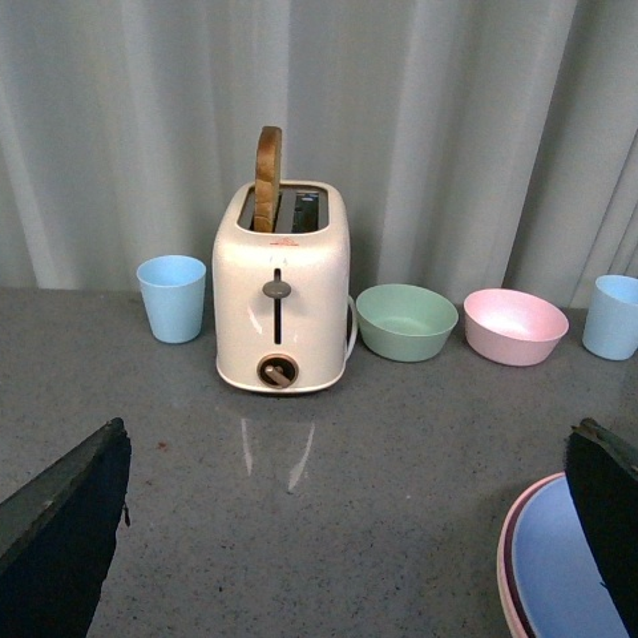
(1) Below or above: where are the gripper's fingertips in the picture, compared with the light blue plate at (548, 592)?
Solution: Above.
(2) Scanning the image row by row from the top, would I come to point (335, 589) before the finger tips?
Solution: No.
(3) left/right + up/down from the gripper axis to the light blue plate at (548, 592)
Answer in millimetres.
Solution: 163 millimetres to the right / 268 millimetres down.
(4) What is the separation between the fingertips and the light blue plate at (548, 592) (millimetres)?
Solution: 345 millimetres.
